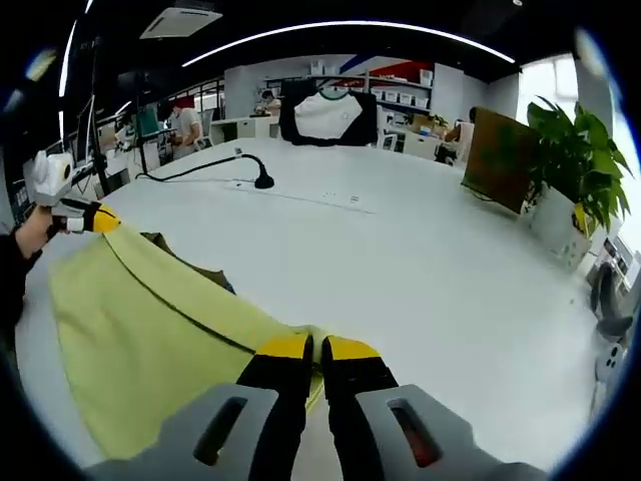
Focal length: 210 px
Question: Of point x=300, y=251 and point x=355, y=304, which one is farther from the camera?
Answer: Point x=300, y=251

Question: what depth is point x=346, y=247 at
(in m) Roughly is fine.
Answer: 0.24 metres

Question: Compute the depth of point x=174, y=249 in camera coordinates. (in m) Roughly is fine.
Answer: 0.22 metres

